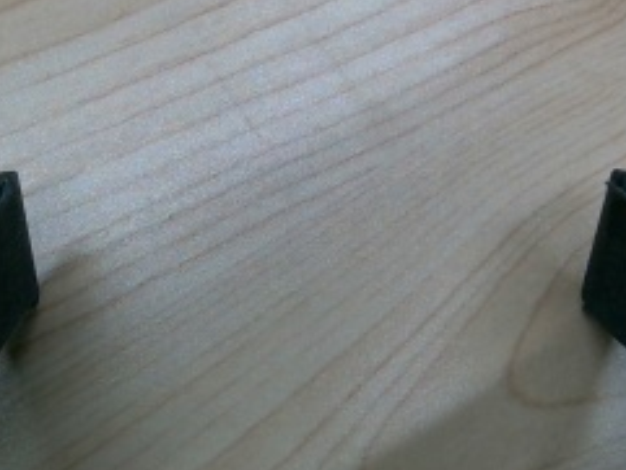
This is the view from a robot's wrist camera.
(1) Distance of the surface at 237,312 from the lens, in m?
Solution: 0.094m
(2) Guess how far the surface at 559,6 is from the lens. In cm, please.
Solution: 12.1cm
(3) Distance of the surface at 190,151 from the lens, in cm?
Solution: 10.3cm
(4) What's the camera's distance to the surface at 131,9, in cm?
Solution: 11.3cm
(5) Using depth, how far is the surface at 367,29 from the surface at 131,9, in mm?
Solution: 49mm
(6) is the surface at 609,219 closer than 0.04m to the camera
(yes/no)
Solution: No
